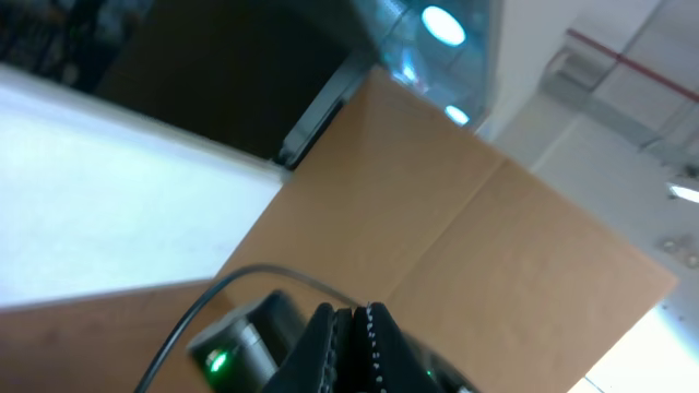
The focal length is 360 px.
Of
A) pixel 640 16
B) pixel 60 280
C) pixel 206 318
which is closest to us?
pixel 60 280

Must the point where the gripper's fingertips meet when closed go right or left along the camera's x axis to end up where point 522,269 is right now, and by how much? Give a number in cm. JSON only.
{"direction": "right", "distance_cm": 38.0}

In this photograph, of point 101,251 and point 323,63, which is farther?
point 323,63

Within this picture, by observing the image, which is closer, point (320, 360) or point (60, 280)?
point (320, 360)

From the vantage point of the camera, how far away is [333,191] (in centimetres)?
95.1

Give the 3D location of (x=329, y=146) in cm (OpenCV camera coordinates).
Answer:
(-6.2, -13.7, 96.6)

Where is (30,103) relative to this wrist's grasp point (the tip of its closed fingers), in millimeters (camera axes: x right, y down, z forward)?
(-388, -147, 328)

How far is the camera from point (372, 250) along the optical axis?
2.958ft

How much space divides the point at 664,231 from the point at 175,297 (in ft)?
11.17

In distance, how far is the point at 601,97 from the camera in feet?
9.11

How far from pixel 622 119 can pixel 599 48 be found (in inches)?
23.08

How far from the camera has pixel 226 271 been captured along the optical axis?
1.04m

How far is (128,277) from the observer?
2.518ft

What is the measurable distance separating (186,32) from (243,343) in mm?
602

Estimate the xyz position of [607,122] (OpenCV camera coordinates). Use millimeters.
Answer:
(2066, -601, 2838)

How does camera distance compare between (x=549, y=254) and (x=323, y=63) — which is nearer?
(x=549, y=254)

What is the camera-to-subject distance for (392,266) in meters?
0.88

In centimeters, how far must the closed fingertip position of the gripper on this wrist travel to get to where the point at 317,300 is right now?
88.2

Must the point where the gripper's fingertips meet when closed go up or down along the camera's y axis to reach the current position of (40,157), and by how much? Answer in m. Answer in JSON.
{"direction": "up", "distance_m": 0.087}

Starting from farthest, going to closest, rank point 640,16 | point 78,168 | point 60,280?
point 640,16 > point 60,280 > point 78,168

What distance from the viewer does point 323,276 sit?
0.94m

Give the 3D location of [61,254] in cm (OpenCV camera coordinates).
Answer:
(-49.6, 9.9, 59.9)

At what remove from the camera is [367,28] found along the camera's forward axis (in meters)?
0.91

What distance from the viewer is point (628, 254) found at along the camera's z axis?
0.72 metres

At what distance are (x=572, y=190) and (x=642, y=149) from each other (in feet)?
1.87

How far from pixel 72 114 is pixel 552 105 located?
339.2 centimetres

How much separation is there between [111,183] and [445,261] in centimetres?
69.3
